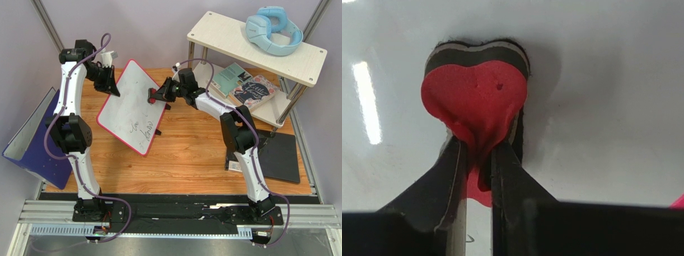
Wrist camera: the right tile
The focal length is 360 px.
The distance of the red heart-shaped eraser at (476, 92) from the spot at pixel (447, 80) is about 0.4 in.
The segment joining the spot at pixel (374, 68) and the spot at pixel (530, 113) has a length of 2.8 in.
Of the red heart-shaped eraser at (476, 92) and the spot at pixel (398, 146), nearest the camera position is the red heart-shaped eraser at (476, 92).
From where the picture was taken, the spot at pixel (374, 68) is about 6.0 in away.
